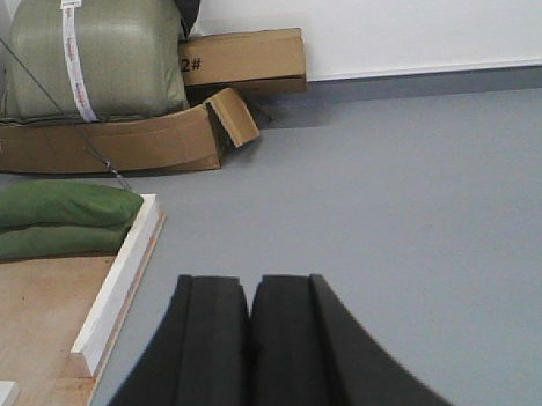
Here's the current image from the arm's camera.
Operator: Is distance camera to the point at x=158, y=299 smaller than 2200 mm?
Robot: yes
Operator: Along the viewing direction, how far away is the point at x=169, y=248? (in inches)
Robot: 66.2
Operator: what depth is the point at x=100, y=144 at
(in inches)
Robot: 78.1
